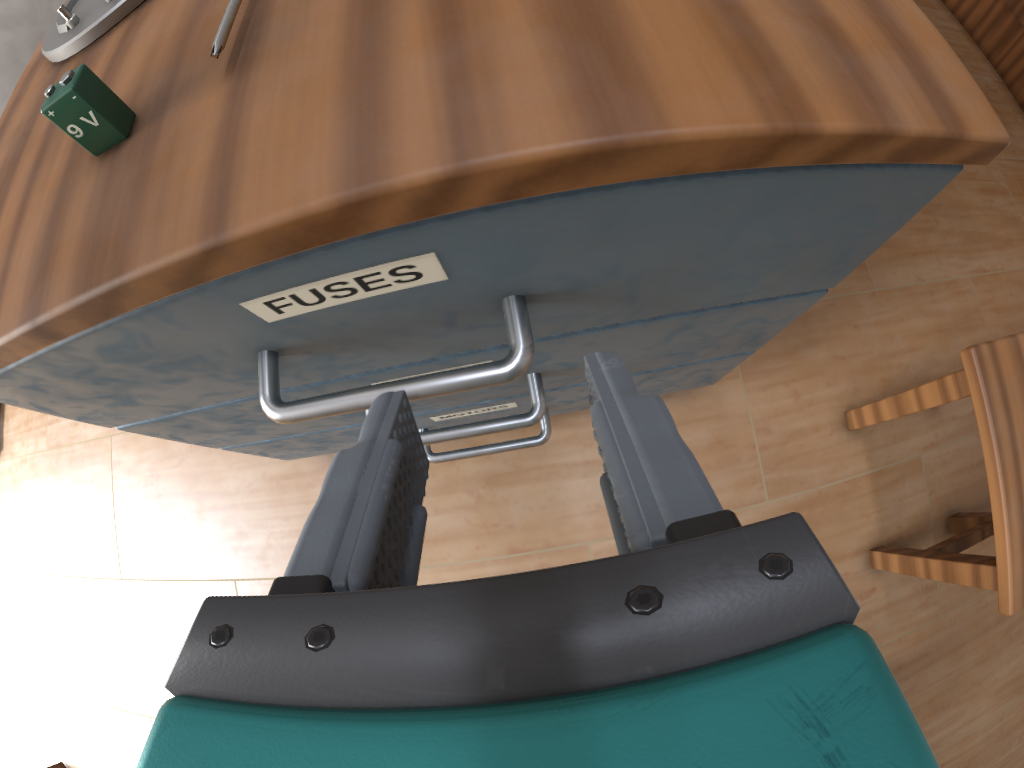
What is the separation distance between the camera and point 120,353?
0.699ft

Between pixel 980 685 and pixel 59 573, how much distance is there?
1.96 metres

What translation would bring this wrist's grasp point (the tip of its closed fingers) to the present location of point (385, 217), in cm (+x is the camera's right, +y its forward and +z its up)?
(-3.9, 0.5, 6.4)

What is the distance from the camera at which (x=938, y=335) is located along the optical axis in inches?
27.58

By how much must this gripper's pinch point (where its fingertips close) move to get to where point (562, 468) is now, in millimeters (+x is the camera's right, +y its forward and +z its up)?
(76, 576, -115)

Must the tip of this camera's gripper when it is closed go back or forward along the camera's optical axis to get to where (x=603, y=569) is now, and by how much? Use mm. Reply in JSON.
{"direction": "back", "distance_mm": 90}

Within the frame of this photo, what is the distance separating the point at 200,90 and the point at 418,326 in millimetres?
165

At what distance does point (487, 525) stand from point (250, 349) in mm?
534

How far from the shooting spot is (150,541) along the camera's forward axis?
771 millimetres

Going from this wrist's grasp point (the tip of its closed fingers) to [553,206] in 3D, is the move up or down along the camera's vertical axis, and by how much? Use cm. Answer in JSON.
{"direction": "up", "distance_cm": 7.2}

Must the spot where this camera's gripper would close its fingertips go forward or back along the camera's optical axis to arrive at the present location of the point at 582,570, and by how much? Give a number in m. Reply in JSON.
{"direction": "back", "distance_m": 0.090}

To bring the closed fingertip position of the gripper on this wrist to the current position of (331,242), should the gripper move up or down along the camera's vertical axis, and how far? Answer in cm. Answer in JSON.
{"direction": "up", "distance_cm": 5.8}

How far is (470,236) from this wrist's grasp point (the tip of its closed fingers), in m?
0.07

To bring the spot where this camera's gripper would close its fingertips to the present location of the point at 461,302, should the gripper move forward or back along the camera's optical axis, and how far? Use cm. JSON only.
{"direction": "forward", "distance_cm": 9.1}

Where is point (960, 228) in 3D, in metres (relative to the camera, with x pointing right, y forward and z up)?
(0.945, 0.736, 0.328)

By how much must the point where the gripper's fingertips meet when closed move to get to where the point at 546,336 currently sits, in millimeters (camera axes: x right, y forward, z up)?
(25, 175, 39)

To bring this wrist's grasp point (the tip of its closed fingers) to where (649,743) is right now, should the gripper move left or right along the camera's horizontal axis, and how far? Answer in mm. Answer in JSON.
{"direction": "right", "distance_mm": 16}

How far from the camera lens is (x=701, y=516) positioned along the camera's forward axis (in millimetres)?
78

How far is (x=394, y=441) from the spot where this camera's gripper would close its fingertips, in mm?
40

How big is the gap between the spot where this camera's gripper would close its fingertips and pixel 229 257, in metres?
0.11
